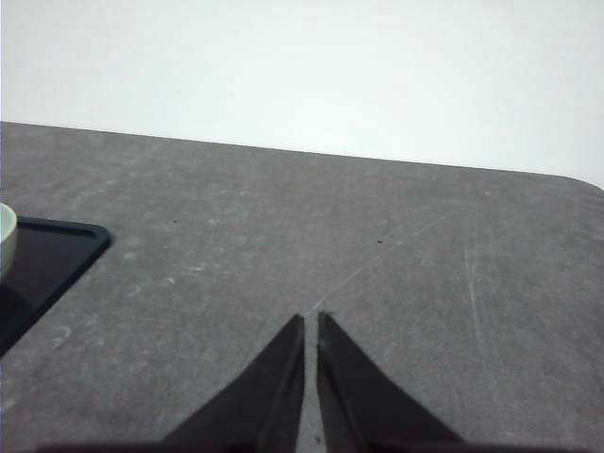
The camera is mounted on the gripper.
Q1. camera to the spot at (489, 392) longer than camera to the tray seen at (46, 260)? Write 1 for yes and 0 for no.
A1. 0

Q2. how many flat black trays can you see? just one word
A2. one

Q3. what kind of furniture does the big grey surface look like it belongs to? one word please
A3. table

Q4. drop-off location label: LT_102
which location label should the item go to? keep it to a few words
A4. location LT_102

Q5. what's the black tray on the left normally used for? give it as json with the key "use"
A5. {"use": "holding or carrying things"}

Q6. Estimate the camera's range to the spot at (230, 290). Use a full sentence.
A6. The z-distance from the camera to the spot at (230, 290) is 37.0cm.

